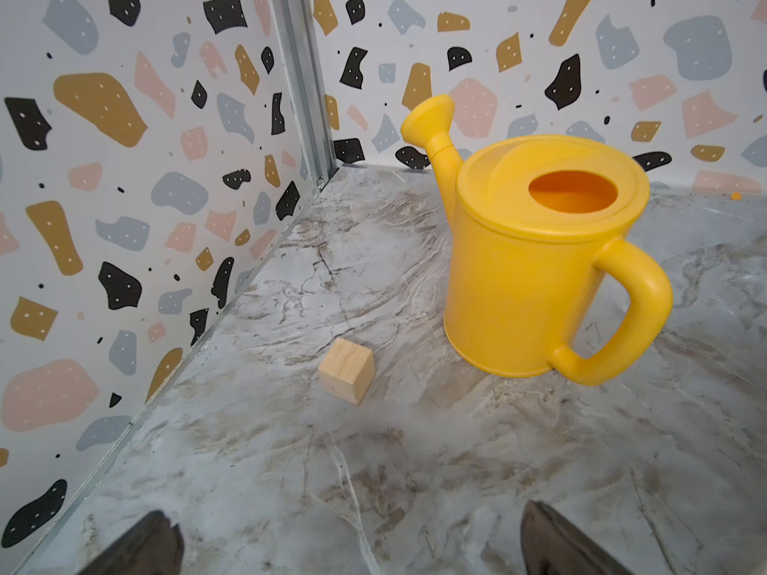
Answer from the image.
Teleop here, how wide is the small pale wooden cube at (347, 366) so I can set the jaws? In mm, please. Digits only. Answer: 37
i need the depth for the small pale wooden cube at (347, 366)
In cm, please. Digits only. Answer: 24.7
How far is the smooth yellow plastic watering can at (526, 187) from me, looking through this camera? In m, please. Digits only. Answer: 0.191
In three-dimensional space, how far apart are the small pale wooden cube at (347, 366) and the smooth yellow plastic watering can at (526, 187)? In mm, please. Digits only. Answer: 149
